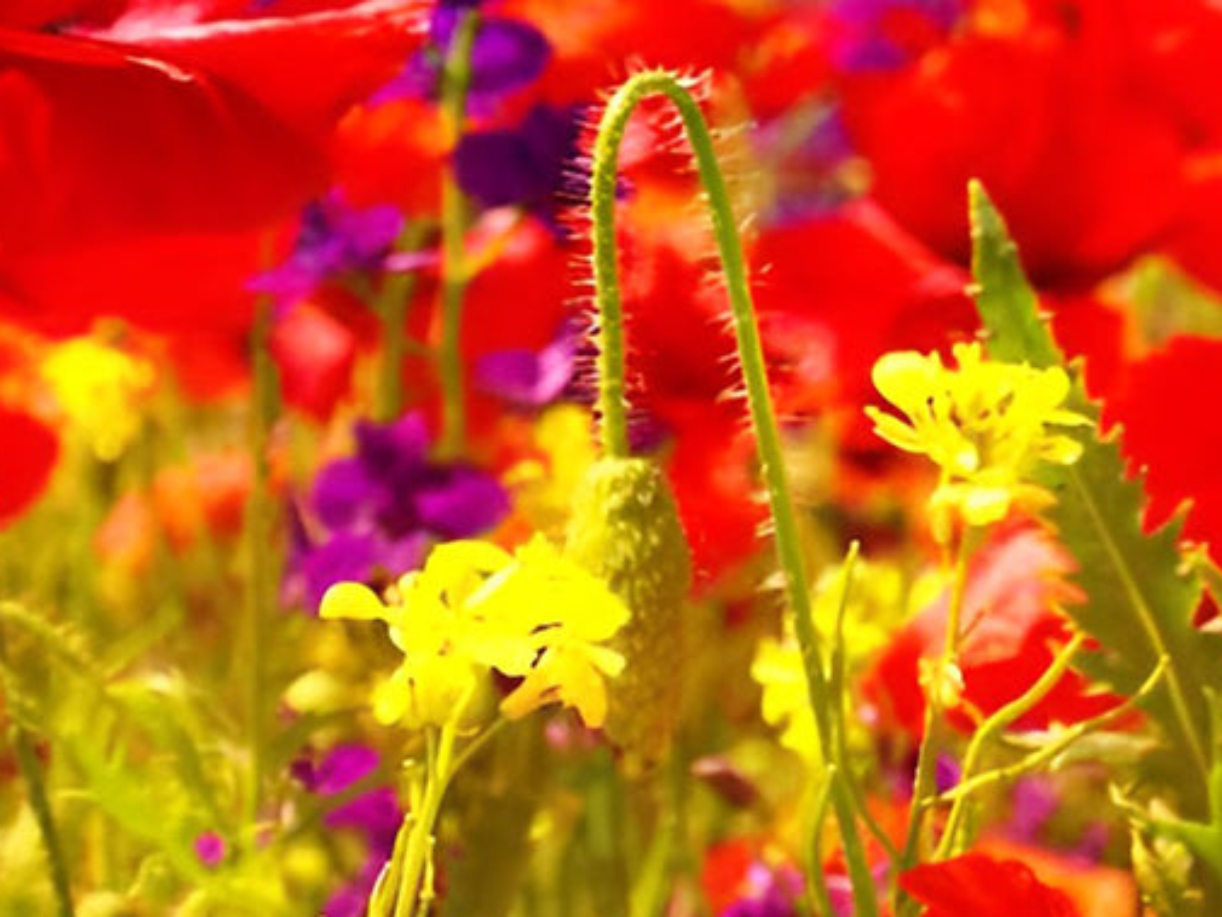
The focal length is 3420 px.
Question: How wide must the gripper open to fit around the green seed pod located at 649,589?
Answer: The span of the green seed pod located at 649,589 from edge to edge is 0.008 metres.

Question: At what distance from the camera does the green seed pod located at 649,589 appear?
Answer: In camera coordinates, the green seed pod located at 649,589 has a depth of 0.234 metres.

Question: For the small yellow blossom located at 492,632 and the green leaf located at 1116,550, which is farther from the camera?
Answer: Of the small yellow blossom located at 492,632 and the green leaf located at 1116,550, the more distant from the viewpoint is the green leaf.

Question: how long is the thing, the small yellow blossom located at 492,632
Answer: The true length of the small yellow blossom located at 492,632, not its pixel size, is 0.018 metres.

